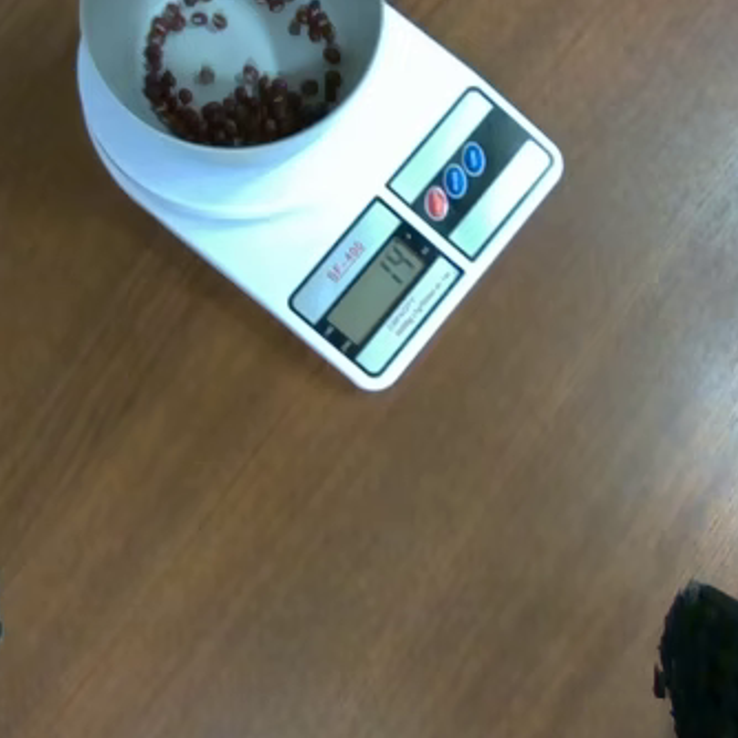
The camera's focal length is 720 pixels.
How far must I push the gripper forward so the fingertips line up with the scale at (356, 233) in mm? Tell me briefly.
Approximately 259 mm.
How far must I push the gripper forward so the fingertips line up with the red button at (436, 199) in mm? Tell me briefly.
Approximately 272 mm.
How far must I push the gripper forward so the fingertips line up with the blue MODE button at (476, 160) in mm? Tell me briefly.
Approximately 284 mm.
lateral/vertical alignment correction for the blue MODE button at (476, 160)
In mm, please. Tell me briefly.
65 mm right and 8 mm up, roughly.
